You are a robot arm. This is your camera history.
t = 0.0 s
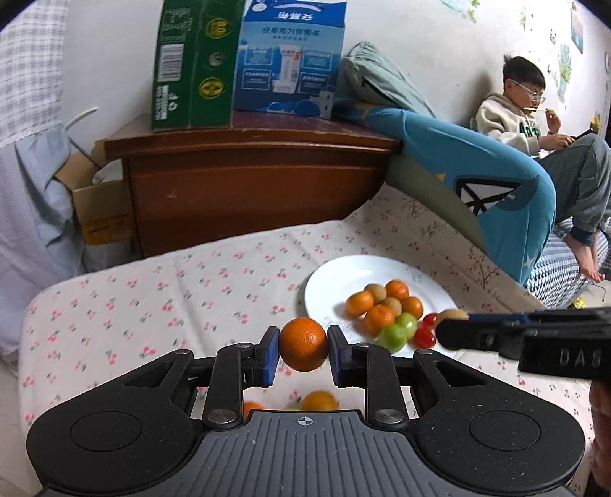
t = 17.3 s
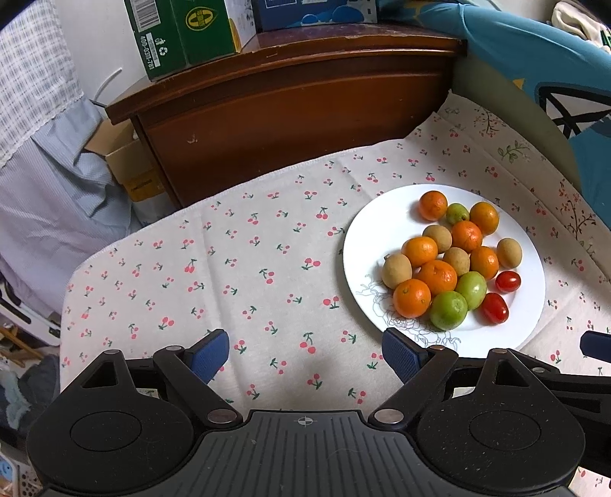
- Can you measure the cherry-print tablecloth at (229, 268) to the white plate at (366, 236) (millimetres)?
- Straight line: 139 millimeters.
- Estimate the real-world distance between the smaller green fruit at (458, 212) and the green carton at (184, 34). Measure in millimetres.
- About 354 millimeters, straight-line.
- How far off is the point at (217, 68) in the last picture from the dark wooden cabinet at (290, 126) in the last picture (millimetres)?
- ~129 millimeters
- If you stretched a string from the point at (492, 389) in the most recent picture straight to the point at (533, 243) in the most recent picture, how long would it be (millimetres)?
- roughly 279 millimeters
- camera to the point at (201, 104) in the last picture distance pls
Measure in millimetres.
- 300 millimeters.
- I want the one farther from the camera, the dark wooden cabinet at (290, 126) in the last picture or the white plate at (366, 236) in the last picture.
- The dark wooden cabinet is the farther one.
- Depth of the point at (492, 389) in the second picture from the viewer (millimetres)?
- Roughly 62 millimeters.
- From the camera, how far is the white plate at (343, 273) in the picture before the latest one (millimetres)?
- It's roughly 385 millimeters from the lens.
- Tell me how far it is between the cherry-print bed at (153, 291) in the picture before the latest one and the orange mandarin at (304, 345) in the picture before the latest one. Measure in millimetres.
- Close to 257 millimeters.
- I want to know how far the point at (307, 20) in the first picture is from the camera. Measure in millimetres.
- Looks like 456 millimeters.
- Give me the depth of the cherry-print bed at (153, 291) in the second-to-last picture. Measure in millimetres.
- 312 millimeters, roughly.
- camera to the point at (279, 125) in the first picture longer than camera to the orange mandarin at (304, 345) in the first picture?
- yep
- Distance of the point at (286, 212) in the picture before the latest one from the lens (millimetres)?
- I'd say 486 millimeters.
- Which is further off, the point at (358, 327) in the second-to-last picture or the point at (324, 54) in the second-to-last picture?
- The point at (324, 54) in the second-to-last picture sits farther back.
